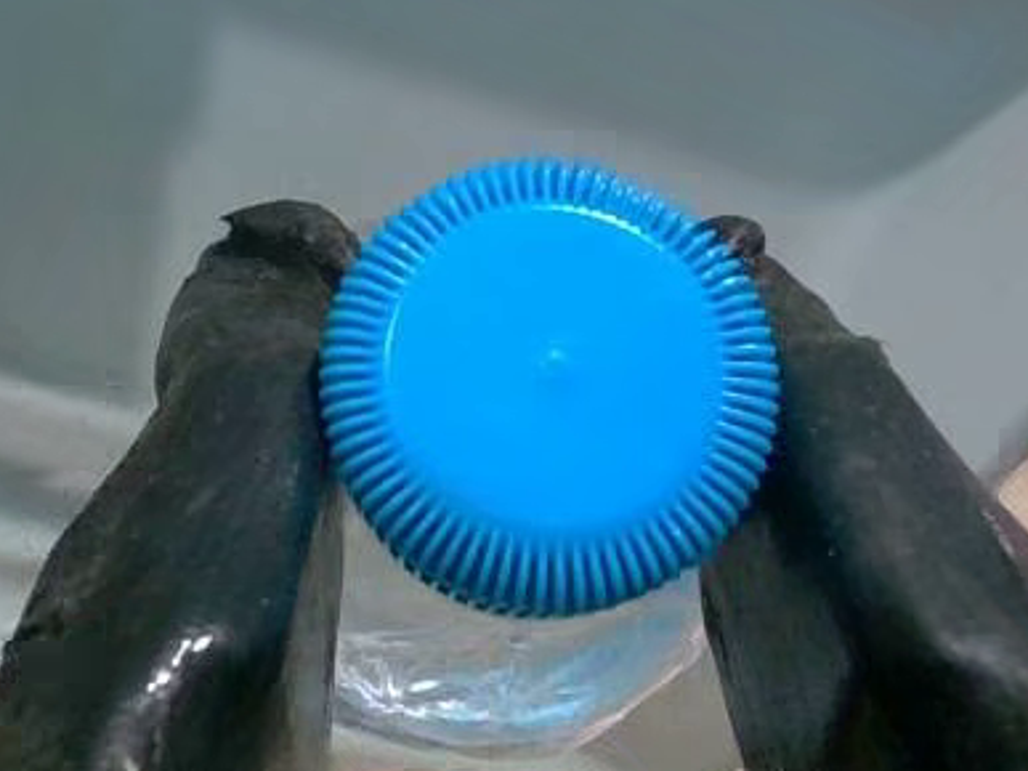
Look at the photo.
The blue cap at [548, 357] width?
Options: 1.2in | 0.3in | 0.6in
1.2in
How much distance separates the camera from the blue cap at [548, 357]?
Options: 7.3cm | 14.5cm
7.3cm
